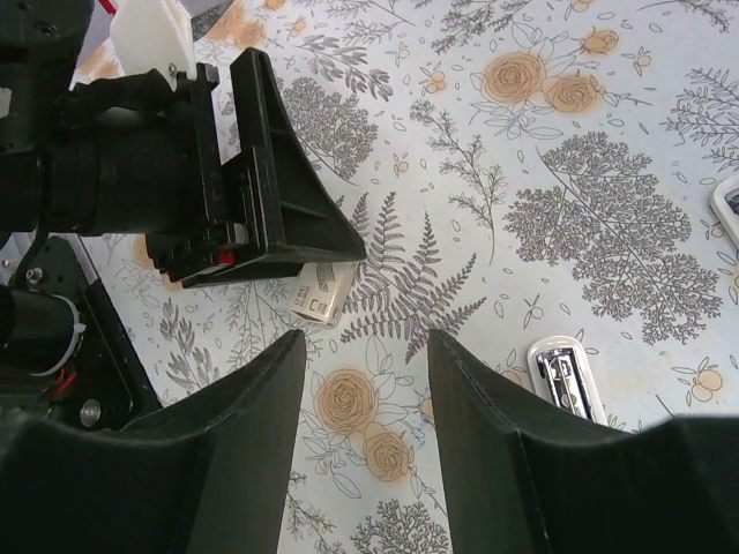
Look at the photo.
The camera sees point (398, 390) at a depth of 10.6 in.
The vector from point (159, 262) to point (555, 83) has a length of 10.3 in.
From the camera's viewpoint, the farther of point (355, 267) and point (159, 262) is point (355, 267).
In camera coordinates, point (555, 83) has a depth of 11.3 in.
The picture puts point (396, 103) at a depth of 12.8 in.
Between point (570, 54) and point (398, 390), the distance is 9.4 in.
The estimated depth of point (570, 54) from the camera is 11.4 in.
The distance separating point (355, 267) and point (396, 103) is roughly 4.9 in.
